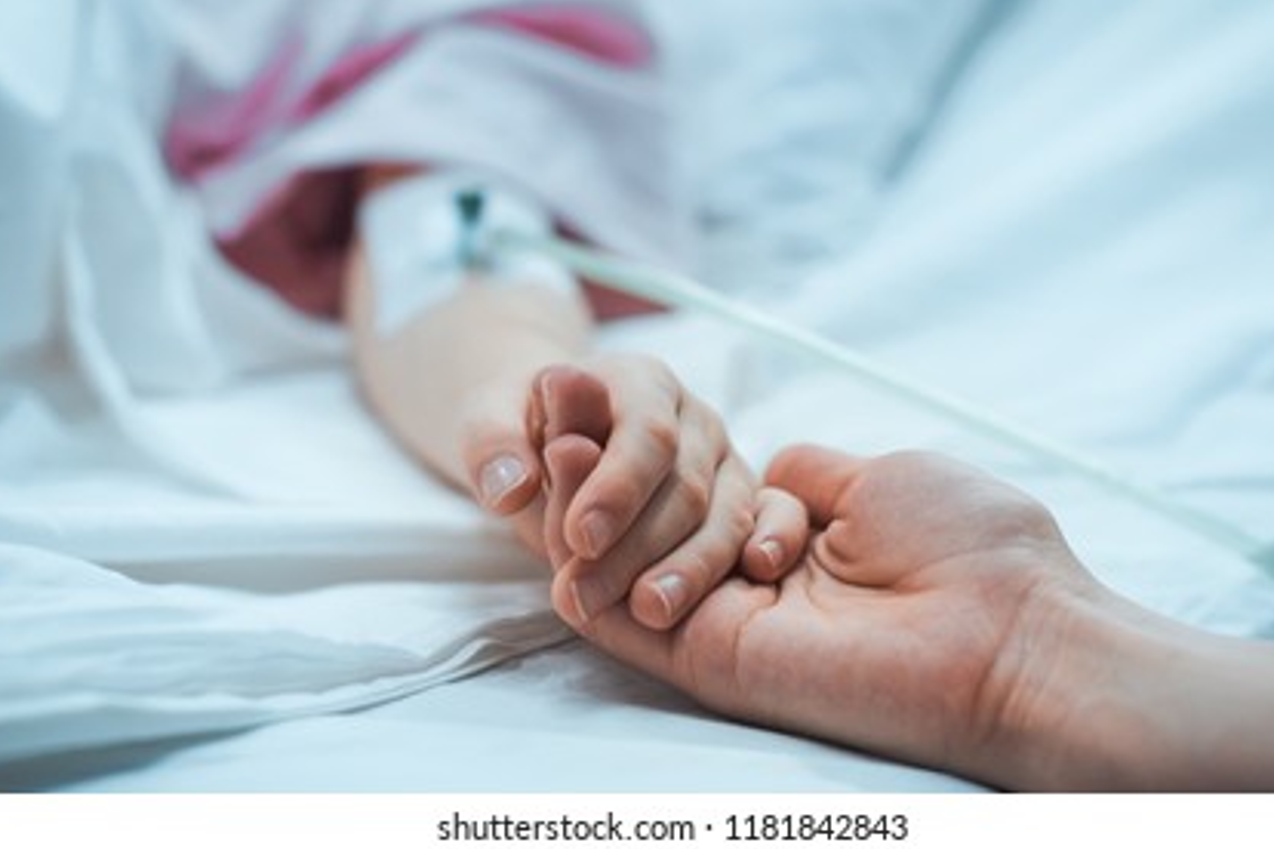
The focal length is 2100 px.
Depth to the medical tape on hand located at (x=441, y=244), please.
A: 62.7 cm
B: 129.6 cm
A
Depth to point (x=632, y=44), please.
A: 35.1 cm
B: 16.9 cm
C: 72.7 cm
C
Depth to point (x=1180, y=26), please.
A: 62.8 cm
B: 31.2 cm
A
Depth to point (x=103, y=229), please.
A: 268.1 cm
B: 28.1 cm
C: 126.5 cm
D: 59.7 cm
D
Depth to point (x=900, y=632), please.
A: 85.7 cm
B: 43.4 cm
B
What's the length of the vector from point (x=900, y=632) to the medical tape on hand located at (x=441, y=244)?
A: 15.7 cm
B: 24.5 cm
B
